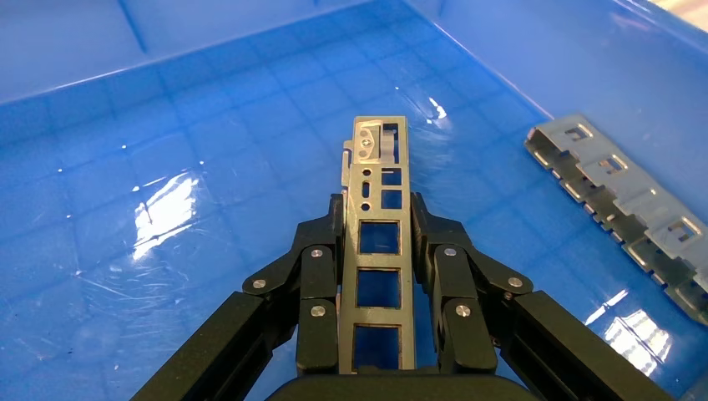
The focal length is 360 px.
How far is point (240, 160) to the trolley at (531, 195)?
no trolley in this image

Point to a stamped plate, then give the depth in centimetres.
(622, 214), 16.4 centimetres

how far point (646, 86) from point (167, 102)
24.2 centimetres

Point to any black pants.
black pants not visible

